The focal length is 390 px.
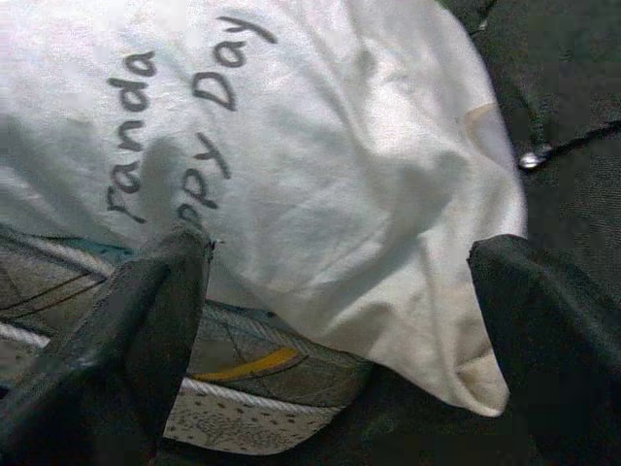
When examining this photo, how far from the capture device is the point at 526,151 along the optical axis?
10.06 inches

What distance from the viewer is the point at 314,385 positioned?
28.3cm

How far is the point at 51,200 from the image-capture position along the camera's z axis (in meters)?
0.20

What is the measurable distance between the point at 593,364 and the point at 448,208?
0.426 feet

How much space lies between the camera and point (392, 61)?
0.21m

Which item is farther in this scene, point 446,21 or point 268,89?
point 446,21

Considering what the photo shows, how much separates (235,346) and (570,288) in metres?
0.22

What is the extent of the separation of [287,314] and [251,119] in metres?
0.10

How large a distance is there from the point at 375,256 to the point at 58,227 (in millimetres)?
174

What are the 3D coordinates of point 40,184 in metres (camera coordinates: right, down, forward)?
(-0.135, -0.022, 0.197)

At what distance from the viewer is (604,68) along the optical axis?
23.3 cm

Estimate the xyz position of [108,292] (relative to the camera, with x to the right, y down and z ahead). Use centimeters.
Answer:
(-3.5, 1.1, 6.8)

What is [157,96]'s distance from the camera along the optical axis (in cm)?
17.7

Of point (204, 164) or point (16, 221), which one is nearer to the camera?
point (204, 164)

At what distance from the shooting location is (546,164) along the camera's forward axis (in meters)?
0.23

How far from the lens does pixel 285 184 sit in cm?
18.3

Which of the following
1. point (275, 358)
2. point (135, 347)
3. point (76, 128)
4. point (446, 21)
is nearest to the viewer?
point (135, 347)

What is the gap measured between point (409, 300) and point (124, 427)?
0.16m

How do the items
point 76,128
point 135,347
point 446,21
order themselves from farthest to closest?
1. point 446,21
2. point 76,128
3. point 135,347

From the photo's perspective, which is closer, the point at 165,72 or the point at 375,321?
the point at 165,72

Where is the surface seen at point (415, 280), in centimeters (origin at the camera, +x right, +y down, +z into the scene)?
(5.2, 2.5, 19.6)

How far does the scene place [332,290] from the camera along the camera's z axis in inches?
7.96

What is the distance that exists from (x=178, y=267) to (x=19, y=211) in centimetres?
18.8
